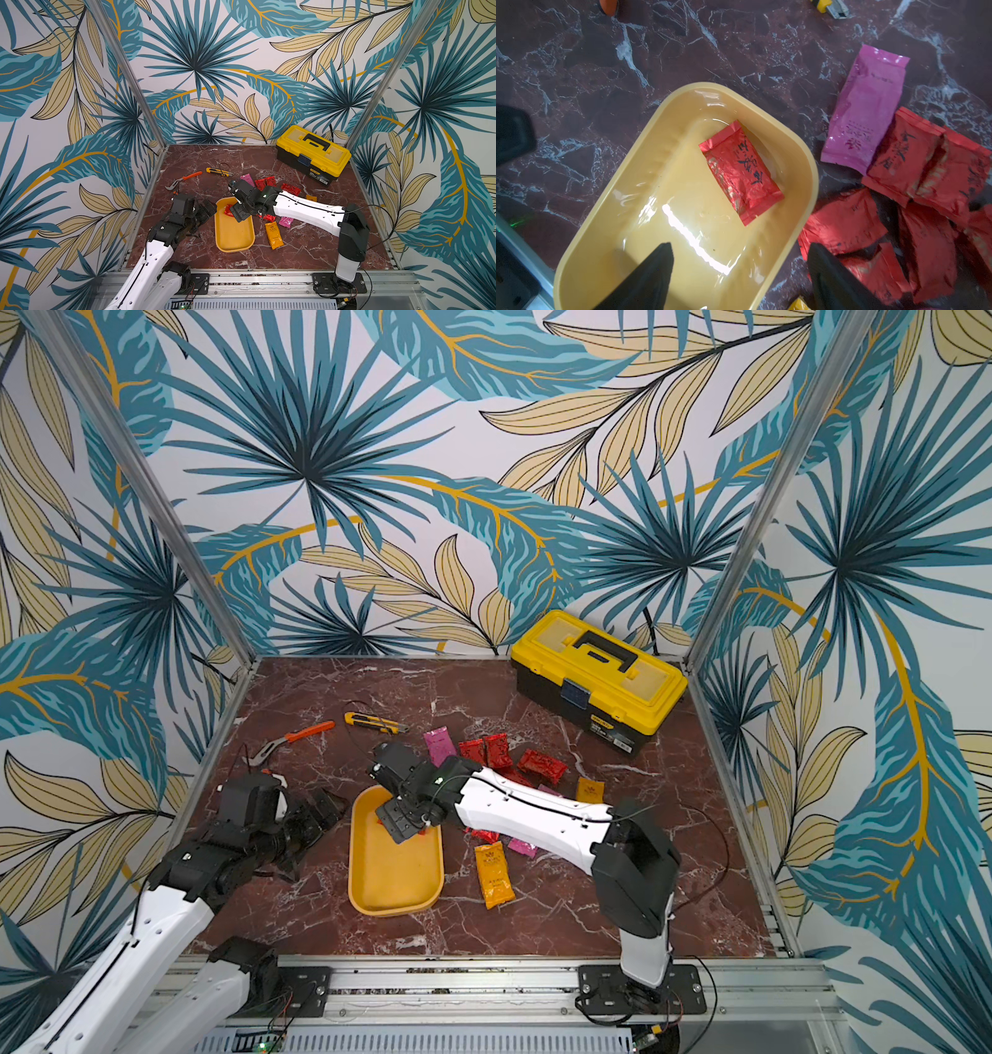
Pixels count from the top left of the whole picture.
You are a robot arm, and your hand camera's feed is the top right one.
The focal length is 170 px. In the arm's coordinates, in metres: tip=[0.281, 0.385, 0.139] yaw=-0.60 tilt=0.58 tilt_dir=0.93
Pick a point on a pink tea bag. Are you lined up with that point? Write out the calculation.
Pink tea bag: pixel (863, 107)
Spot straight below the gripper: (738, 213)
Error right in the image ≈ 0.140 m
Error up in the image ≈ 0.110 m
Image right, in the arm's axes = (cos(yaw), sin(yaw)) = (cos(-0.60), sin(-0.60)) = (0.825, -0.565)
Image up, in the arm's axes = (-sin(yaw), cos(yaw)) = (0.565, 0.825)
Move = error right · image right + error up · image up = 0.140 · (0.825, -0.565) + 0.110 · (0.565, 0.825) = (0.178, 0.012) m
Goal = tip + move = (0.281, 0.385) + (0.178, 0.012) = (0.459, 0.397) m
Length of the move = √(0.178² + 0.012²) = 0.178 m
Lined up (within 0.02 m)? 0.178 ≥ 0.02, so no
